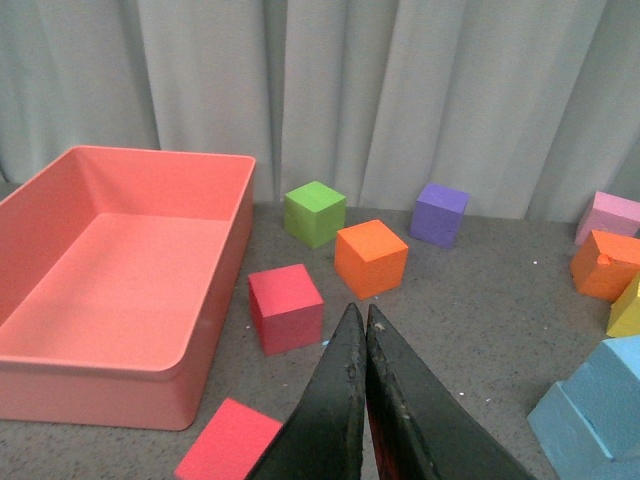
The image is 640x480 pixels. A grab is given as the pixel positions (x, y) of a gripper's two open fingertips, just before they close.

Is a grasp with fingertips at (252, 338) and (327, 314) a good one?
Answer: Yes

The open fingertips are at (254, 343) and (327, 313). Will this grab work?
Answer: Yes

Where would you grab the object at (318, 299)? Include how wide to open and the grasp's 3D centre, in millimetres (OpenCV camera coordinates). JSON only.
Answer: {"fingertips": [[246, 328], [329, 315]], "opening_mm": 84, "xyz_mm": [-30, 75, 397]}

